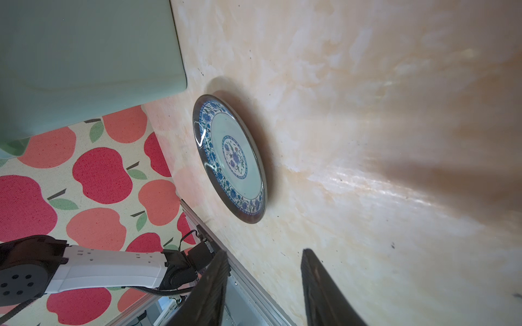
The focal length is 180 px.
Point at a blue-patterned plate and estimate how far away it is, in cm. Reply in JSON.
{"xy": [227, 148], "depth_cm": 23.2}
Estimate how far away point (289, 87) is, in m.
0.13
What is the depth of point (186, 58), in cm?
23.9
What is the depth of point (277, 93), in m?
0.14
